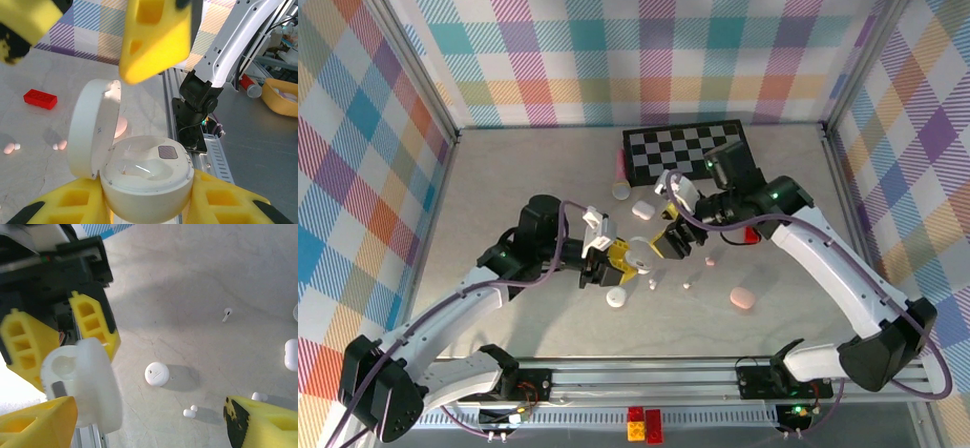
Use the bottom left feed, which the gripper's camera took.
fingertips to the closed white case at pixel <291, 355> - 33.2 centimetres
